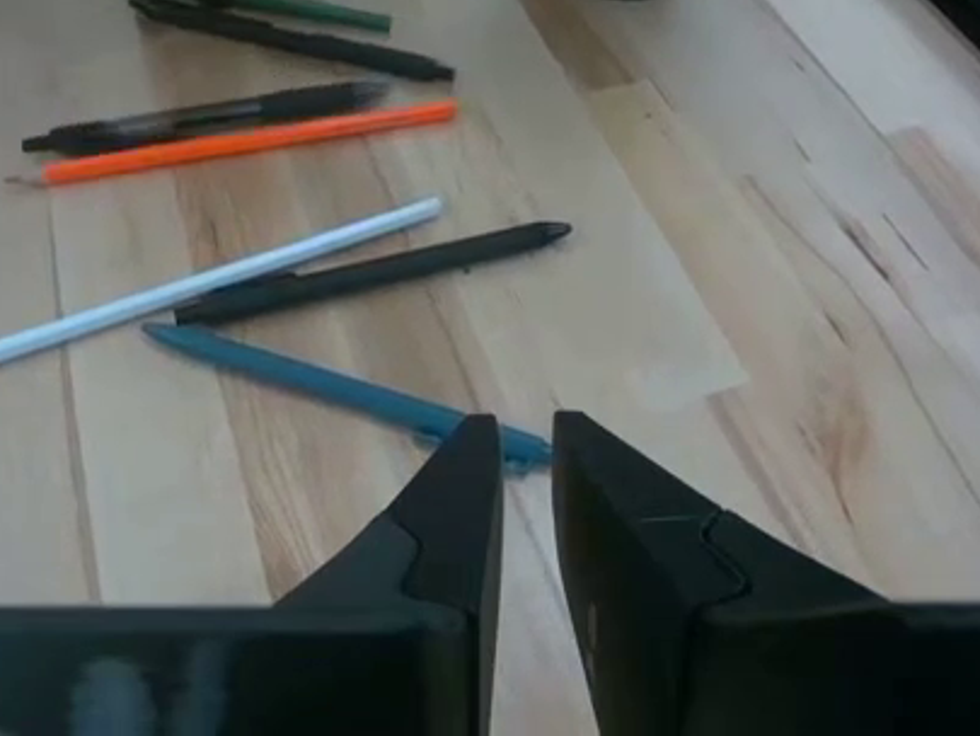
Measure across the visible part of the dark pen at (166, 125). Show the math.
Physical span ≈ 14.3 cm
Edges: (23, 149), (386, 90)
Span in the image = √((386 − 23)² + (149 − 90)²) = 368 px
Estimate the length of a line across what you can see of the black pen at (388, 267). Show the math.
Physical span ≈ 14.6 cm
Edges: (175, 316), (569, 227)
Span in the image = √((569 − 175)² + (316 − 227)²) = 404 px
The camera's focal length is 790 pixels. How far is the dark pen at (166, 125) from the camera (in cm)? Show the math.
Depth = focal length × physical span / span in the image = 790 × 14.3 / 368 = 30.7 cm
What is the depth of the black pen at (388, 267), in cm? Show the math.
Depth = focal length × physical span / span in the image = 790 × 14.6 / 404 = 28.5 cm
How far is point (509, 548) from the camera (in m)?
0.24
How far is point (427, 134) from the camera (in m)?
0.33
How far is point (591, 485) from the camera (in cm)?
8.4
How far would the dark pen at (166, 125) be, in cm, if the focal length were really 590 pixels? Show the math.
Depth = focal length × physical span / span in the image = 590 × 14.3 / 368 = 22.9 cm
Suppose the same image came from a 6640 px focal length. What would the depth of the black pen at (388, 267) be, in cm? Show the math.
Depth = focal length × physical span / span in the image = 6640 × 14.6 / 404 = 240.0 cm
